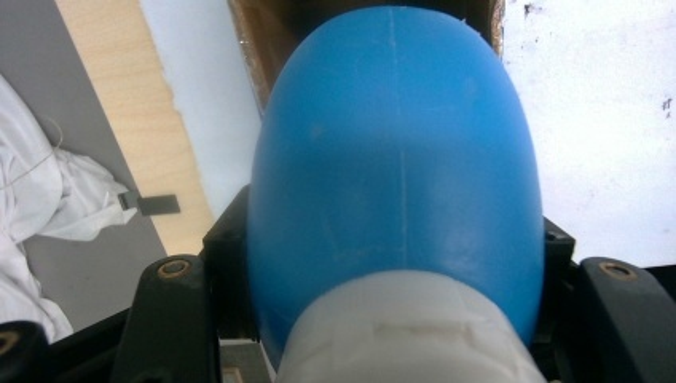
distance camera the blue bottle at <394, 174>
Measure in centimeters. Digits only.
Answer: 6.6
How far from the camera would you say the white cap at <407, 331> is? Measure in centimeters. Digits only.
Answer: 5.2
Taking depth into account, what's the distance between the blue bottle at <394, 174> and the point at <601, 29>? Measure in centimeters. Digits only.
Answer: 30.4
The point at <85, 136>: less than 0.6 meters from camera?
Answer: Nope.
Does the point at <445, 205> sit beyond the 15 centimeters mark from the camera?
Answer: Nope.
